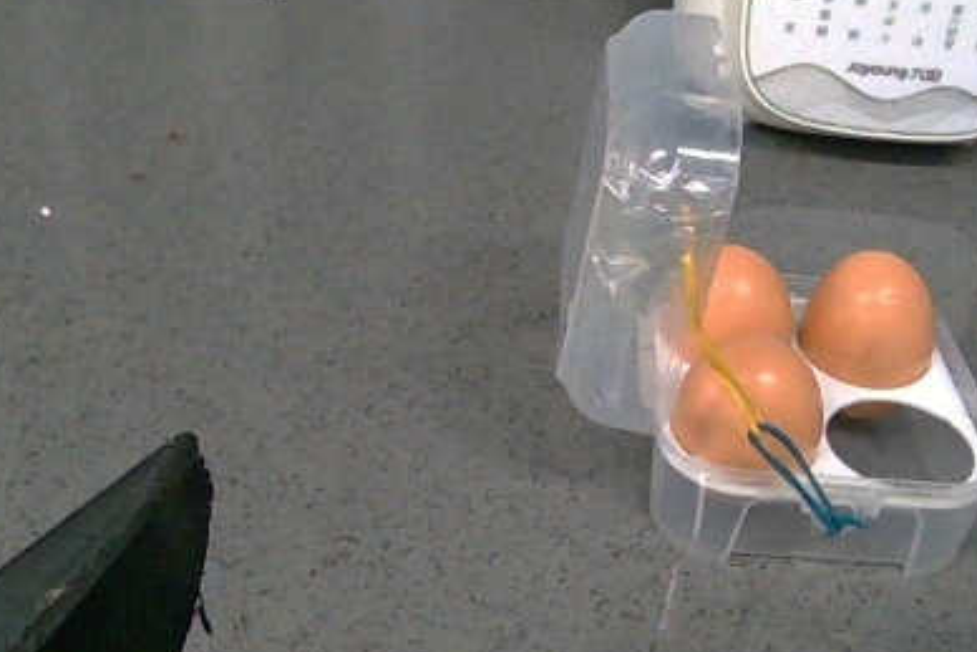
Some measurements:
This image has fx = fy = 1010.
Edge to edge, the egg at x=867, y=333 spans 40 millimetres.
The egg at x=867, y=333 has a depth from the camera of 310 millimetres.
